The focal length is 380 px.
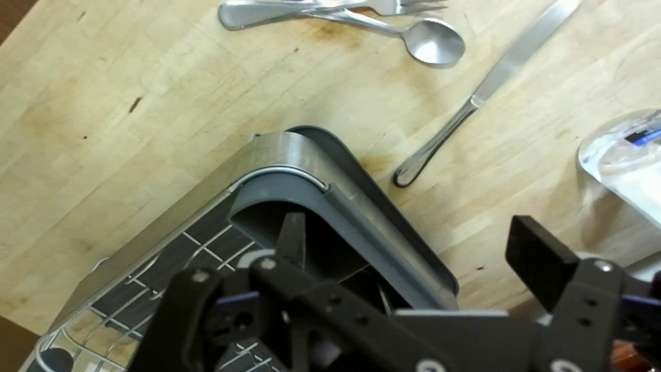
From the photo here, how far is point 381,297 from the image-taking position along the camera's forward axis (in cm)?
34.1

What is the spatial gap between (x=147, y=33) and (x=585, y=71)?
416 mm

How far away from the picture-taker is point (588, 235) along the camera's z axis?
1.602ft

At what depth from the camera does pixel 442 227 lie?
0.47 m

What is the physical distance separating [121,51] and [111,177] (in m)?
0.14

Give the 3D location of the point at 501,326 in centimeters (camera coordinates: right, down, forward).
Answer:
(4.1, 3.4, 9.2)

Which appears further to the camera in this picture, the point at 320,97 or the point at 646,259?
the point at 646,259

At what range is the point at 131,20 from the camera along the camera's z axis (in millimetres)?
330

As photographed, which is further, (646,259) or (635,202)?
(646,259)

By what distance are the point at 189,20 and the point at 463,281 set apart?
452 mm

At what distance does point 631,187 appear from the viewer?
1.273ft

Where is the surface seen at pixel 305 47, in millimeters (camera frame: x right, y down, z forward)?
(-25, -129, 349)

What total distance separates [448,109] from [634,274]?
14.81 inches

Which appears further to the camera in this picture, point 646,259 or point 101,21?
point 646,259

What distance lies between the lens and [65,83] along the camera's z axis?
0.36m

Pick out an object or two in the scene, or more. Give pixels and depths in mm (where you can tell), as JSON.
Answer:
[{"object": "table knife", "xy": [477, 101], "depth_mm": 385}, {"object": "fork", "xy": [387, 5]}, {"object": "grey cutlery holder", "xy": [289, 188], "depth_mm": 270}, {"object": "spoon", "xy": [434, 42], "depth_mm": 350}]

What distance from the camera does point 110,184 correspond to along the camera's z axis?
415 millimetres

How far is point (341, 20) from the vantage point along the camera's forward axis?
1.110 feet
